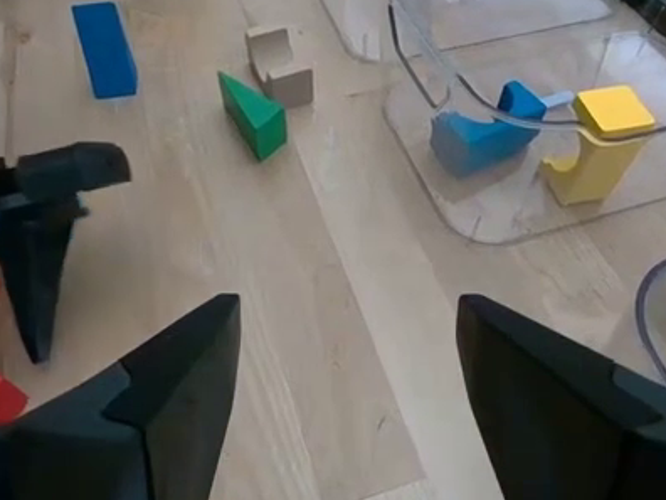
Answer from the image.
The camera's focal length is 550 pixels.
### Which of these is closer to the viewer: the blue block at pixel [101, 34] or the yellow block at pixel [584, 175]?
The yellow block.

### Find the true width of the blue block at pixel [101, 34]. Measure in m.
About 0.032 m.

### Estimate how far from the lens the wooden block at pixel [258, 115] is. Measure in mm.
About 341 mm.

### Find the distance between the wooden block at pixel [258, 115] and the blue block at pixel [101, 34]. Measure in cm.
About 13.1 cm.

